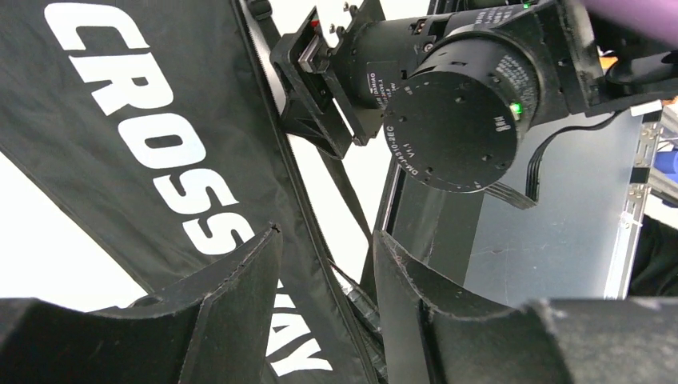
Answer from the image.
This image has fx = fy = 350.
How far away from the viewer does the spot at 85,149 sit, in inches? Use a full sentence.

The depth of the spot at 85,149 is 9.8 in.

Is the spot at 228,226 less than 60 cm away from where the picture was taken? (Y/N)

Y

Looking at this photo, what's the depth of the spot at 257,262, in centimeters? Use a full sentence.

Looking through the camera, the spot at 257,262 is about 10.8 cm away.

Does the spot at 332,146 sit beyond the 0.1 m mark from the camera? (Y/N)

Y

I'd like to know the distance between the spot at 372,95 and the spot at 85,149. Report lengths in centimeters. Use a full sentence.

A straight line from the spot at 372,95 to the spot at 85,149 would be 21.1 cm long.

